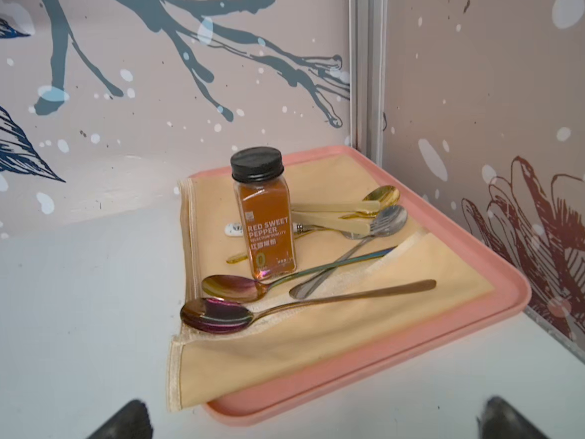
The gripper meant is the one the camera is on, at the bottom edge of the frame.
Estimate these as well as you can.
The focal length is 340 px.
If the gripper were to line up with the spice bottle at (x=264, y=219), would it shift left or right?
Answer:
Left
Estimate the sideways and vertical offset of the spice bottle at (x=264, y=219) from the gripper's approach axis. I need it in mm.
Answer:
Left by 42 mm, then down by 36 mm
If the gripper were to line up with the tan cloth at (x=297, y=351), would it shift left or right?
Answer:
Left
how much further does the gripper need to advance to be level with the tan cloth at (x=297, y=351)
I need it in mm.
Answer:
116 mm
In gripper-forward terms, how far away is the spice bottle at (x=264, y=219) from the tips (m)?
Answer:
0.192 m
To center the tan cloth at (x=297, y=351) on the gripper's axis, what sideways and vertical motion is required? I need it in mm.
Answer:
Left by 12 mm, then down by 97 mm
